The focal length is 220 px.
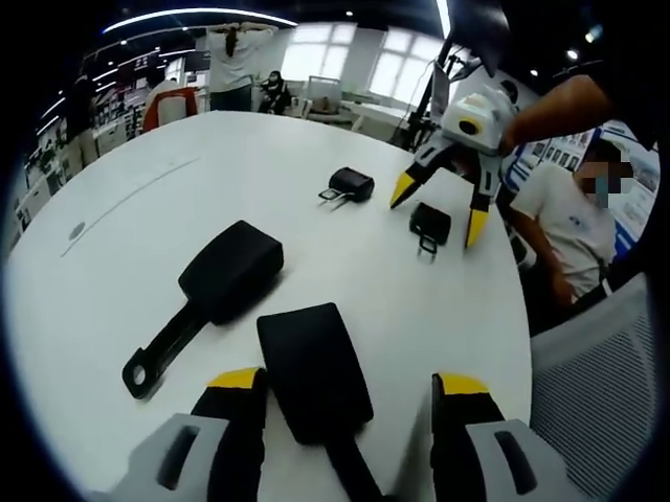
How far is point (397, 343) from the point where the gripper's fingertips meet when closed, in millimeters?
53

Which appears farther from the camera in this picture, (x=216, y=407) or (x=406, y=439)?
(x=406, y=439)

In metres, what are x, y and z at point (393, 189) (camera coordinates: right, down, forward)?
(0.078, -0.127, 0.335)

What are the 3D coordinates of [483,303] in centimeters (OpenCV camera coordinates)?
(14.9, 3.7, 20.4)

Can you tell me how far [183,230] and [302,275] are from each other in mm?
136

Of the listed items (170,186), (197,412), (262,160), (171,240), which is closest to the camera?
(197,412)

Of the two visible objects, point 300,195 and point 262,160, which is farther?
point 262,160

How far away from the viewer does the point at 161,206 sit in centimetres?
19.8

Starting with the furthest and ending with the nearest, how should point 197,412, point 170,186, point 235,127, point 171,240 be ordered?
point 235,127
point 170,186
point 171,240
point 197,412

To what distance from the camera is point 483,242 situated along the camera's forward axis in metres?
0.30

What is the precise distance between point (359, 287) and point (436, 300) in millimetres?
74

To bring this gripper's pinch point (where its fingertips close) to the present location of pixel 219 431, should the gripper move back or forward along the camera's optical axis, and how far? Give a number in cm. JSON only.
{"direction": "back", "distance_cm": 6.6}

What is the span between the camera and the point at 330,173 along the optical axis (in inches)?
12.93

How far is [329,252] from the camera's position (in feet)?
0.67

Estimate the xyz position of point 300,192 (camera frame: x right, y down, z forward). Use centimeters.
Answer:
(-5.5, -9.6, 26.7)

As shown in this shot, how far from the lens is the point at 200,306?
12.0cm

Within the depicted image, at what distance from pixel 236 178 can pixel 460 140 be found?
0.30 metres

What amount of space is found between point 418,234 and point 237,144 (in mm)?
390

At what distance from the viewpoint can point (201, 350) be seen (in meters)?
0.12

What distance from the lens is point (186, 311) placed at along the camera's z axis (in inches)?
4.89

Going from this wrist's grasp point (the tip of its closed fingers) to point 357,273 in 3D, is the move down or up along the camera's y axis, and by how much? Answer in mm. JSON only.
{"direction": "up", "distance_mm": 55}

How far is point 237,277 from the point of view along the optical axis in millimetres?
133

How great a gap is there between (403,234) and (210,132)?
550mm

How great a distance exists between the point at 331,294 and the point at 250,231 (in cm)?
7.9

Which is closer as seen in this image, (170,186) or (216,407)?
(216,407)

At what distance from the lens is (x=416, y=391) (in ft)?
0.43

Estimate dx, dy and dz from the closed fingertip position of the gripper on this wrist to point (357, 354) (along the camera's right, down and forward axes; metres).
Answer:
(0.006, -0.001, 0.028)
